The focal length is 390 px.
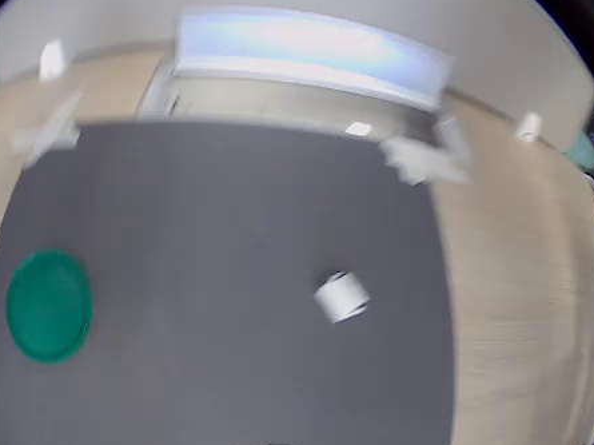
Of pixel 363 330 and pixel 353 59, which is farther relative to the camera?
pixel 353 59

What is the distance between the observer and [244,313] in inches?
9.37

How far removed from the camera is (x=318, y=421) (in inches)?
8.31

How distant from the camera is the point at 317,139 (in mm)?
326

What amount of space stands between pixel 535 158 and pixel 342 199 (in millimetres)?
376

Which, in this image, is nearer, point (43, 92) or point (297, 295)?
point (297, 295)

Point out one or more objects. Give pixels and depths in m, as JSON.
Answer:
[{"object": "flat round dark-green plastic lid", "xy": [48, 305], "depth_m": 0.207}, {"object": "tiny white blocky plastic terminal", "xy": [343, 297], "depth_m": 0.246}, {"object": "dark grey mat", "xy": [203, 329], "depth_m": 0.227}]

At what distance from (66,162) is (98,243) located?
0.099 m

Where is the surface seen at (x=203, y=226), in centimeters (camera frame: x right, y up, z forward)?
(-6.5, -0.2, 26.3)

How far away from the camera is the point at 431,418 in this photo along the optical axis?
0.729ft

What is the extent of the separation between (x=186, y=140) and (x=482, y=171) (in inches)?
12.13

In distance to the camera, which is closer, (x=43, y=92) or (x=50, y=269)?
(x=50, y=269)

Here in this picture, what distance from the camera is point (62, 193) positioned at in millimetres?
254

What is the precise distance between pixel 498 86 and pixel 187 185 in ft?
1.353

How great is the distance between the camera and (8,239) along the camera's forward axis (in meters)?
0.222

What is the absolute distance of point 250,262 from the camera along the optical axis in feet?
0.840

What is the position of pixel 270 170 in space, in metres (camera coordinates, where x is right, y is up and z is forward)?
(-0.021, 0.041, 0.298)

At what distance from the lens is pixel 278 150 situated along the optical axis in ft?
1.021
